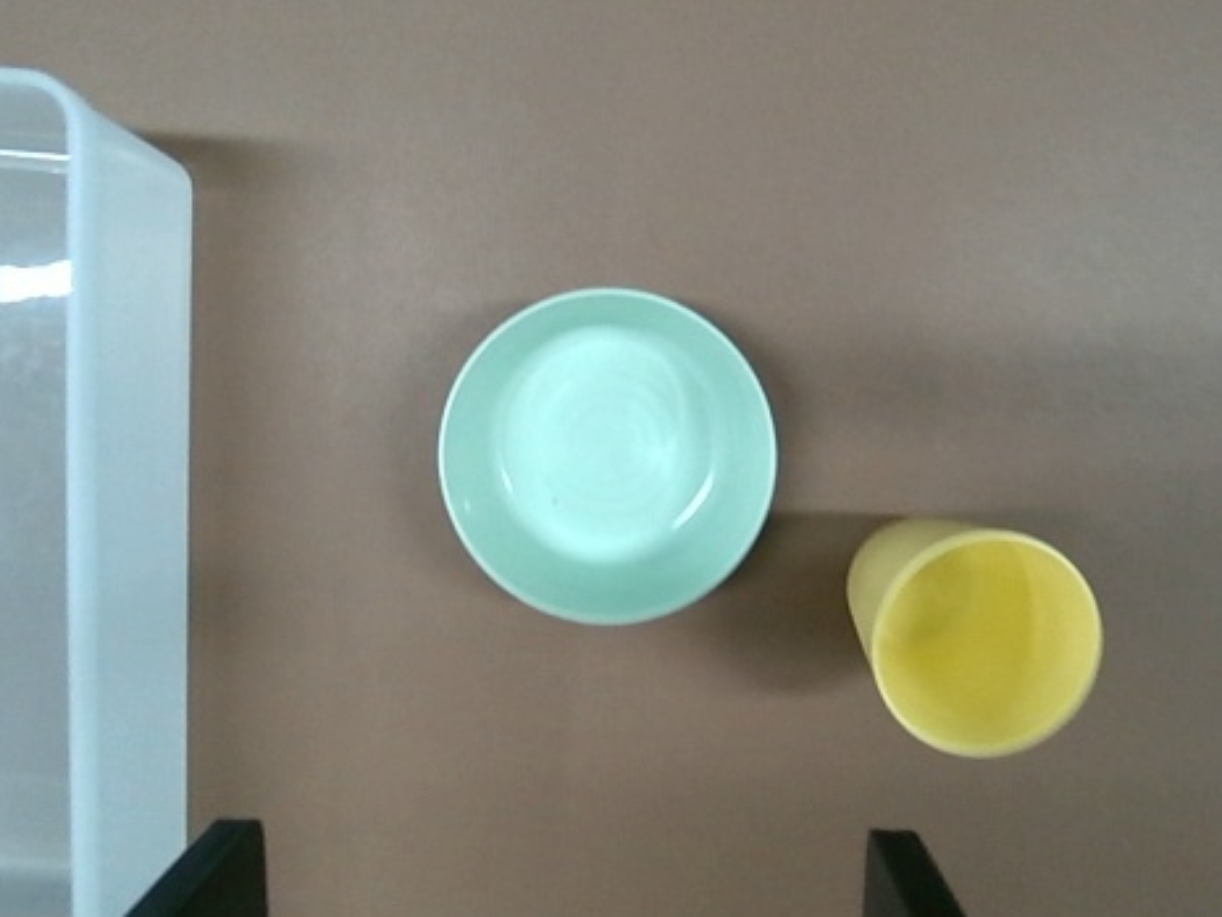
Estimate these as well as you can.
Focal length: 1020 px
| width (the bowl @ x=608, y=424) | 0.125 m. |
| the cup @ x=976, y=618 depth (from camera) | 0.402 m. |
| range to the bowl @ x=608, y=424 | 0.398 m. |
